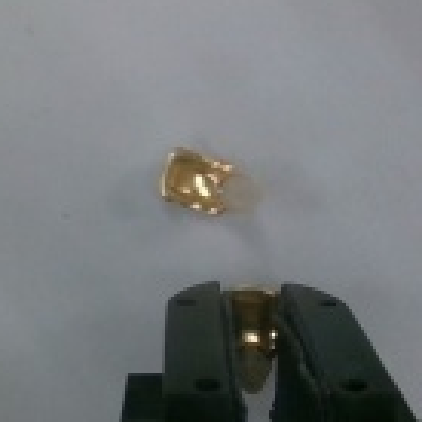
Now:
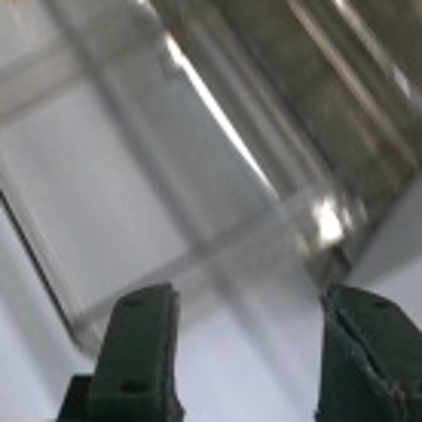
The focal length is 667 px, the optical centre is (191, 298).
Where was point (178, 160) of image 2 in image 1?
out of view
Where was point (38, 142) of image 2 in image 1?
out of view
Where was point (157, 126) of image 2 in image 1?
out of view
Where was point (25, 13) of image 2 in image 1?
out of view
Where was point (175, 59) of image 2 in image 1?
out of view
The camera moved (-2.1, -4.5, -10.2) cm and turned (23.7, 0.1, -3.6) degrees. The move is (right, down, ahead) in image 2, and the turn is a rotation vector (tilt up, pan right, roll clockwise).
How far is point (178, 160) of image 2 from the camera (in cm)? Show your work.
In image 1: out of view, so can't triangulate
Depth ≈ 25.4 cm
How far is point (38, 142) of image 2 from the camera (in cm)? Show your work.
In image 1: out of view, so can't triangulate
Depth ≈ 26.0 cm
